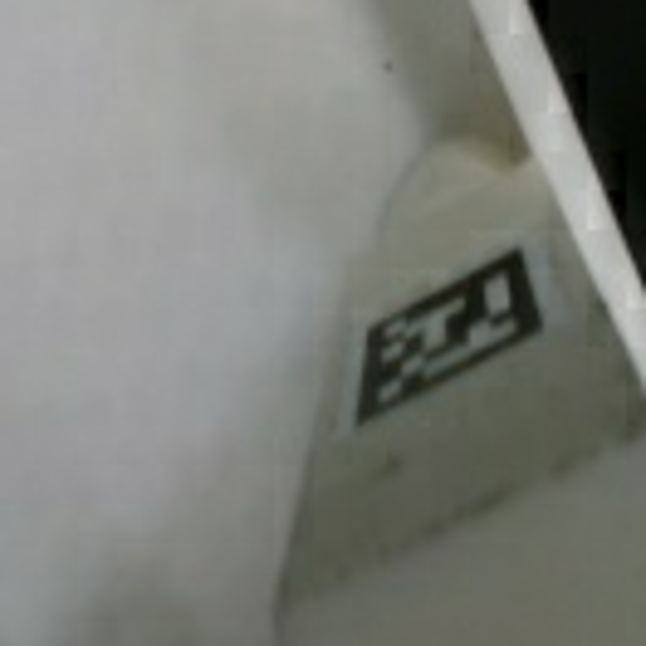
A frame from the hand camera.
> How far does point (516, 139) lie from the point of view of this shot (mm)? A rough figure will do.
~136mm
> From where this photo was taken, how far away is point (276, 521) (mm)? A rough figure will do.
~155mm
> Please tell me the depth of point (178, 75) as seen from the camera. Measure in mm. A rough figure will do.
~144mm
